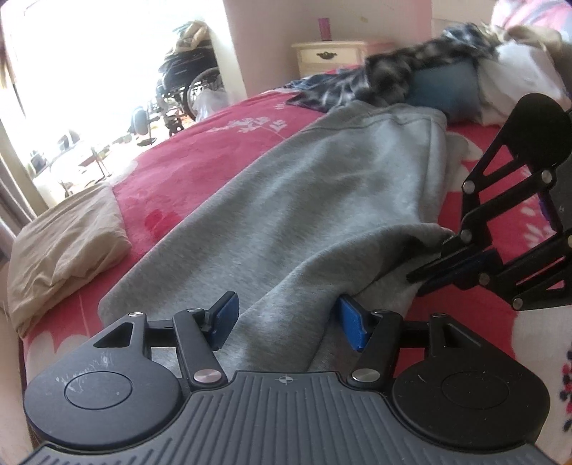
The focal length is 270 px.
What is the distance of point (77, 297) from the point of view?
0.849 ft

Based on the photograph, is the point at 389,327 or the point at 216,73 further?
the point at 216,73

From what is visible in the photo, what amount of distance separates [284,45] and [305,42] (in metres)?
0.17

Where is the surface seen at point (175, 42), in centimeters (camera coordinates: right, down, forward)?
(-85.3, -146.0, 151.0)

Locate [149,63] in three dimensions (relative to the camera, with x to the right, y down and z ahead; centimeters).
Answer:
(-139.1, -172.9, 202.5)

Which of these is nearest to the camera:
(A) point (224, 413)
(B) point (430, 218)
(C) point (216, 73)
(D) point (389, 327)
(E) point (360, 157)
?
(A) point (224, 413)

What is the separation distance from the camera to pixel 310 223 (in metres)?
0.25

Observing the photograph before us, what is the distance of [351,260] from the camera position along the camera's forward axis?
0.511 ft

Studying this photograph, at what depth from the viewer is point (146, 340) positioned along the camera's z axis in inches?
3.05

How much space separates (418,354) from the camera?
15.7 cm

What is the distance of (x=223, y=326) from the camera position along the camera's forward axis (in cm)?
11.4

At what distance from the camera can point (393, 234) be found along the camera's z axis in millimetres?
158

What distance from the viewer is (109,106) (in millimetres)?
2074

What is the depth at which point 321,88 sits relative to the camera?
0.58 meters

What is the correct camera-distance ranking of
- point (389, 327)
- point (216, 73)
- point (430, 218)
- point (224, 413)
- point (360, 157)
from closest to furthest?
point (224, 413)
point (389, 327)
point (430, 218)
point (360, 157)
point (216, 73)

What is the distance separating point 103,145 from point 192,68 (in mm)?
1423

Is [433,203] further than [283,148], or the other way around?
[283,148]

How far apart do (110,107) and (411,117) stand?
2888mm

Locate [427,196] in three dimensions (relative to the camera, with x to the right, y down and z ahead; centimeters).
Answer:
(13.4, -3.8, 23.4)

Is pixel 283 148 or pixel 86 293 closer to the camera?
pixel 86 293

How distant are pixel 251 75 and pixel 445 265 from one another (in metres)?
1.82

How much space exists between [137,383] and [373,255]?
140 mm

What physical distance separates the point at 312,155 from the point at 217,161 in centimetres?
18.6
